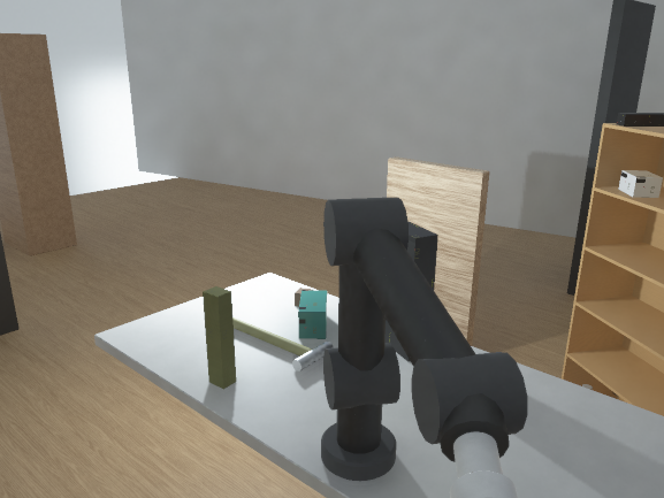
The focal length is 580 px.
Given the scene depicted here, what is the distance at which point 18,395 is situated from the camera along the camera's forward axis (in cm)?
235.2

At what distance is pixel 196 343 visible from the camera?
136.1cm

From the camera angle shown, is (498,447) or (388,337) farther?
(388,337)

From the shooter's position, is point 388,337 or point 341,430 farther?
point 388,337

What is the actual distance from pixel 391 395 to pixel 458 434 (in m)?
0.286

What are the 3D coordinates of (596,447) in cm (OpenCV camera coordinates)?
(46.6, 35.1, 100.6)

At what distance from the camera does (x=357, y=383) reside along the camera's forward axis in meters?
0.880

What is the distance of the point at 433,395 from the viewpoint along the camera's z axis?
643 mm

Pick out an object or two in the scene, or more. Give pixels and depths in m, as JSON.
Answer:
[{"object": "hammer", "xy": [284, 344], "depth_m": 1.317}, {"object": "box", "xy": [312, 314], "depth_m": 1.363}]

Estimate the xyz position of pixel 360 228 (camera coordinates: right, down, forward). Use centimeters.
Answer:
(4.0, -2.9, 80.2)

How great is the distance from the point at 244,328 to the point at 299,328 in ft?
0.446

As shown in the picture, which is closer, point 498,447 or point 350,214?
point 498,447

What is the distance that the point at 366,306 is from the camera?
0.851m

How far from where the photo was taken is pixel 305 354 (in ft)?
4.131

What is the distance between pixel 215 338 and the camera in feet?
3.760

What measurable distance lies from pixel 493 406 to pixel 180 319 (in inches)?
40.37

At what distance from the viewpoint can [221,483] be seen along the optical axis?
6.149 ft

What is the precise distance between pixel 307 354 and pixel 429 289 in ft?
1.866
